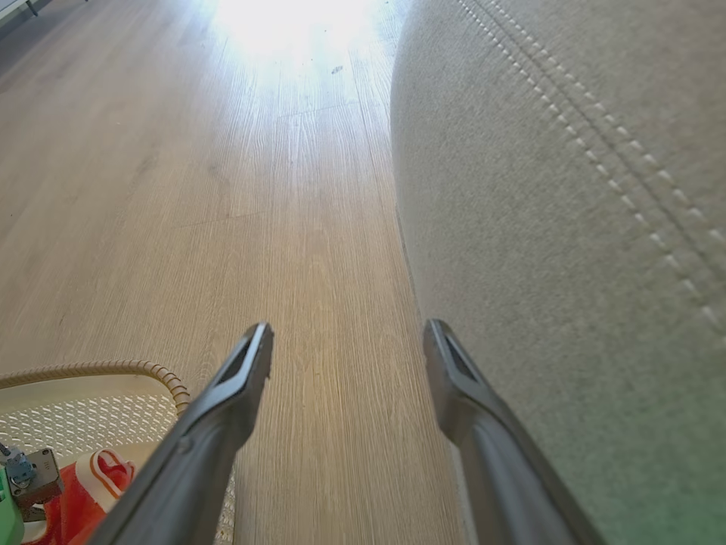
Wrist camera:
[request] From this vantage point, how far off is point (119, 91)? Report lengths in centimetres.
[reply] Approximately 104.6cm.
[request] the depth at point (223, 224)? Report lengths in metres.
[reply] Approximately 0.625m.
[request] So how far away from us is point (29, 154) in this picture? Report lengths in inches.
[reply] Approximately 35.4in.
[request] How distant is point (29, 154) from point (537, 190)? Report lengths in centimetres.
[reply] Approximately 122.9cm.
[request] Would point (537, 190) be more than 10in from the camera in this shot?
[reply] No.
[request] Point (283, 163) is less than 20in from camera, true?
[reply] No.
